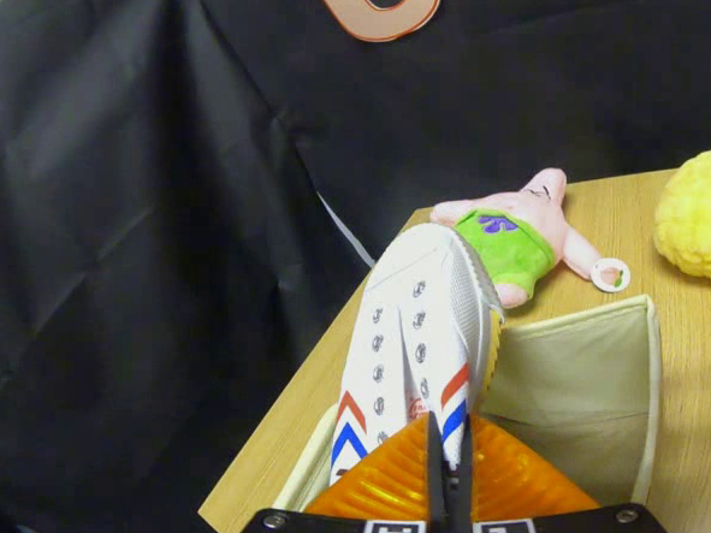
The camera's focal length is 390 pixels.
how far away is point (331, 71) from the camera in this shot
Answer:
Maybe 84.4 centimetres.
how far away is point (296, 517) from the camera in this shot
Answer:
Maybe 7.4 centimetres.
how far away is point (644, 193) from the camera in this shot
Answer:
Maybe 49.0 centimetres.
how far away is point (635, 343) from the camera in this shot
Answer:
Maybe 18.9 centimetres.
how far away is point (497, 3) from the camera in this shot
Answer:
Maybe 52.4 centimetres.
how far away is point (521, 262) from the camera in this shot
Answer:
Maybe 40.8 centimetres.
